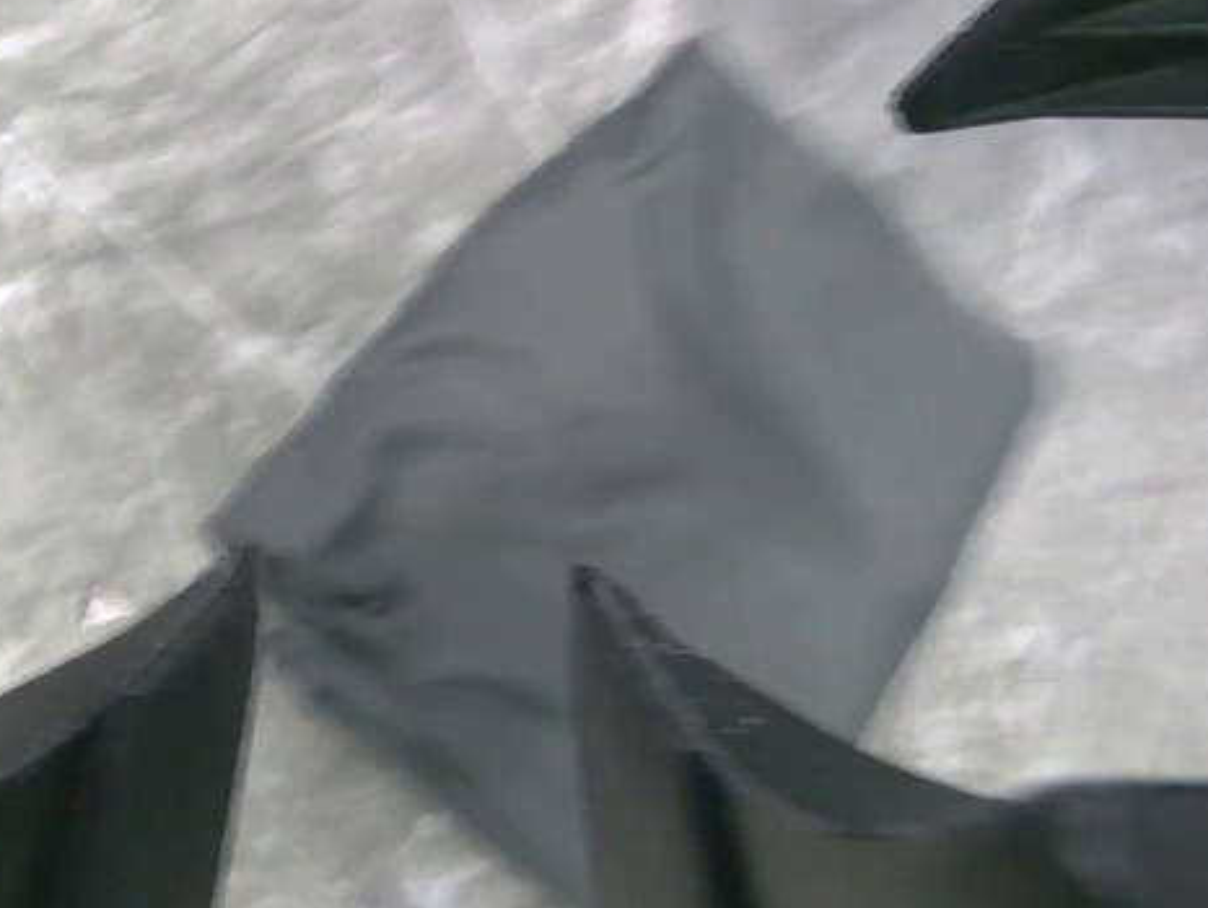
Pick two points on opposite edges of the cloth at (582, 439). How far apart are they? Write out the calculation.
Real size ≈ 19.3 cm
Edges: (417, 288), (872, 705)
Apparent size = √((872 − 417)² + (705 − 288)²) = 617 px
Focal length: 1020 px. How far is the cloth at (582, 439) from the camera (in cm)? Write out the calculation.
Depth = focal length × real size / apparent size = 1020 × 19.3 / 617 = 31.9 cm
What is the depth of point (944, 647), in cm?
35.4
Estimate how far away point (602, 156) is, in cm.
35.7
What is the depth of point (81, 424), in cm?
29.7
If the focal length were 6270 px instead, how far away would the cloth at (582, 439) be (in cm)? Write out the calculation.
Depth = focal length × real size / apparent size = 6270 × 19.3 / 617 = 196.1 cm
